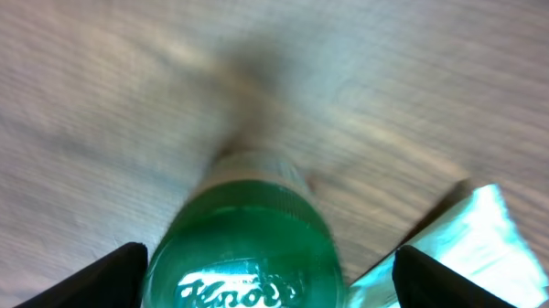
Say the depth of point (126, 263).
About 3.3 inches

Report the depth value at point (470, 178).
About 7.0 inches

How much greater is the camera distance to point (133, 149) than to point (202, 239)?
About 3.3 inches

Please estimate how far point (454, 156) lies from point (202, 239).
About 6.2 inches

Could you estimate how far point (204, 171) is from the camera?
About 6.8 inches

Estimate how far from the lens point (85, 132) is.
About 6.5 inches

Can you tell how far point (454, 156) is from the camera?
About 6.9 inches

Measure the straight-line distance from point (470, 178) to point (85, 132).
About 8.9 inches

